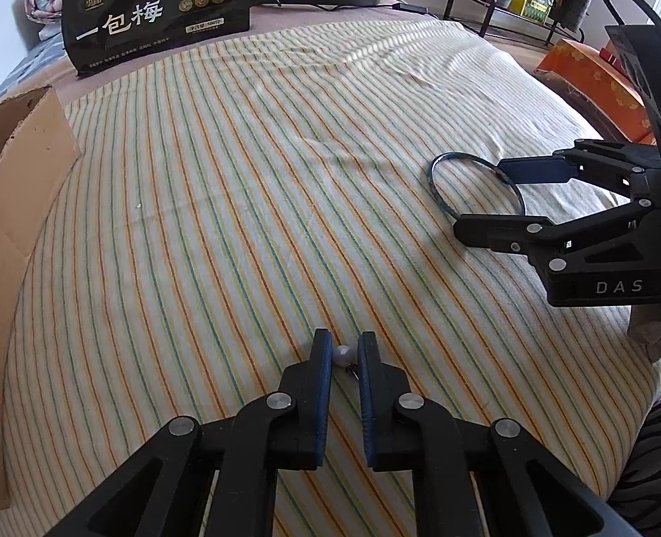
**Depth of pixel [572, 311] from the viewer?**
about 140 millimetres

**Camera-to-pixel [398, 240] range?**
about 152 millimetres

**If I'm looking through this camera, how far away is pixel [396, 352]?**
about 125 millimetres

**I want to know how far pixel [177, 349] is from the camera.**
about 116 millimetres

